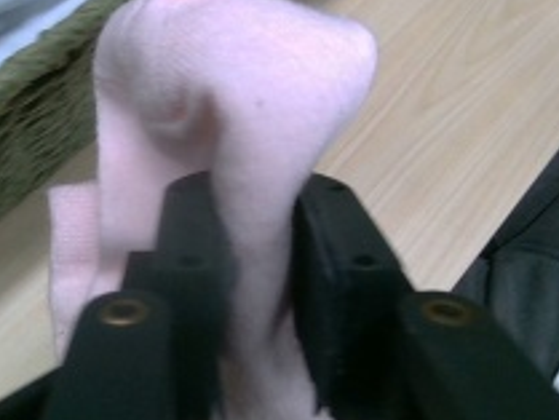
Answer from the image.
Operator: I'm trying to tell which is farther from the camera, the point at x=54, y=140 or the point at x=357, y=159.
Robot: point at x=357, y=159
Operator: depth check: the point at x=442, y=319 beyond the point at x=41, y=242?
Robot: no
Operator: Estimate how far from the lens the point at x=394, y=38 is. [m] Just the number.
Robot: 0.304
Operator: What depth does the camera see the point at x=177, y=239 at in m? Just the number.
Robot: 0.084
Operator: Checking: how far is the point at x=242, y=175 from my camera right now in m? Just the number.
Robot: 0.093
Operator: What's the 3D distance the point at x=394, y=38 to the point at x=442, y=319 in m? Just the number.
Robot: 0.254
